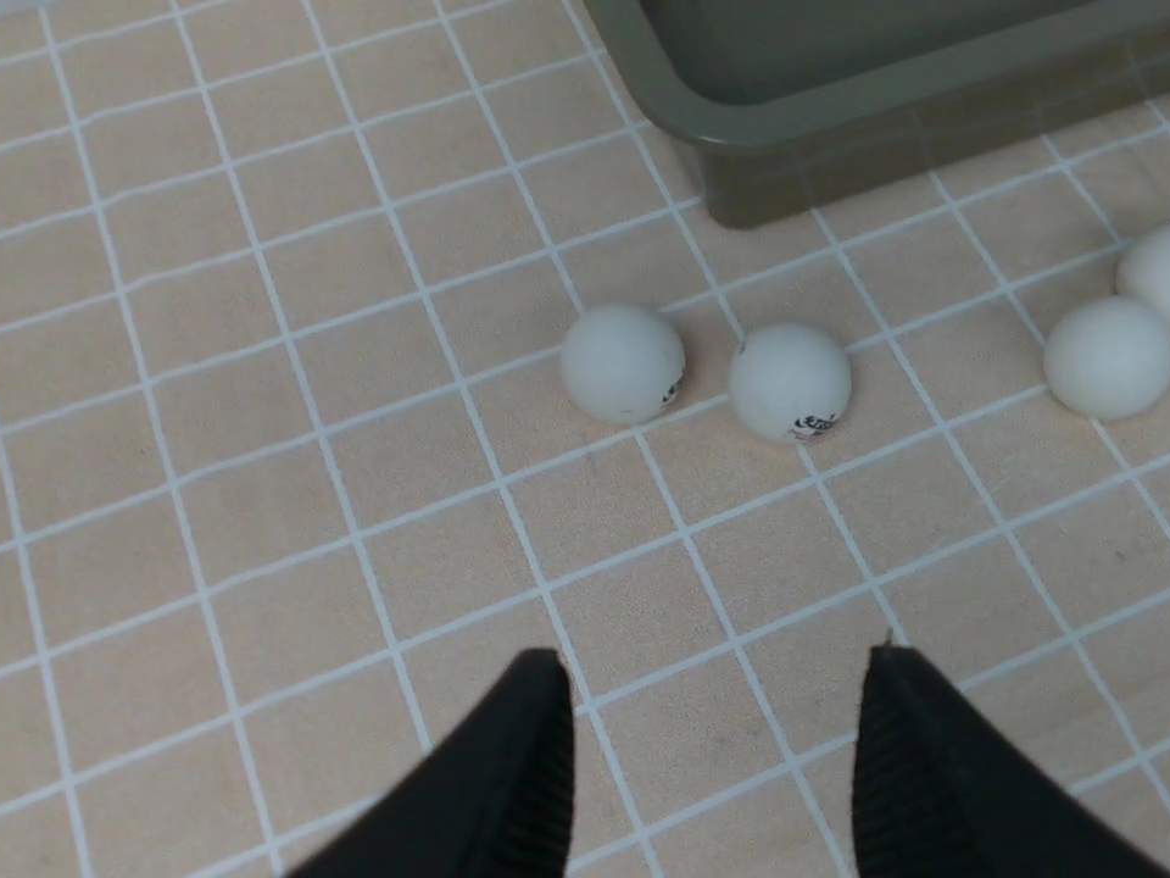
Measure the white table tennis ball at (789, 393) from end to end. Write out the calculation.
Real size ≈ 3.8 cm
Edge pixels: (789, 322), (789, 444)
Size in the image = 444 − 322 = 122 px
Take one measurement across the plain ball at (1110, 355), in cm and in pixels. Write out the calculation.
Real size ≈ 3.9 cm
Edge pixels: (1110, 296), (1110, 418)
Size in the image = 418 − 296 = 122 px
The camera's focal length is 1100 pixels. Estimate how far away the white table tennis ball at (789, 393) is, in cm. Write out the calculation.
Depth = focal length × real size ÷ size in the image = 1100 × 3.8 ÷ 122 = 34.3 cm
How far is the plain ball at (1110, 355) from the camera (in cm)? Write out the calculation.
Depth = focal length × real size ÷ size in the image = 1100 × 3.9 ÷ 122 = 35.2 cm
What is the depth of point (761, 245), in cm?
40.1
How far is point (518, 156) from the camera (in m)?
0.415
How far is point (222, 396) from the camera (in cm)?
36.7
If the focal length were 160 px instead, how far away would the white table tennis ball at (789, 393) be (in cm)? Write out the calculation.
Depth = focal length × real size ÷ size in the image = 160 × 3.8 ÷ 122 = 5.0 cm
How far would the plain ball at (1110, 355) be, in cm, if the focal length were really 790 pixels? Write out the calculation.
Depth = focal length × real size ÷ size in the image = 790 × 3.9 ÷ 122 = 25.3 cm
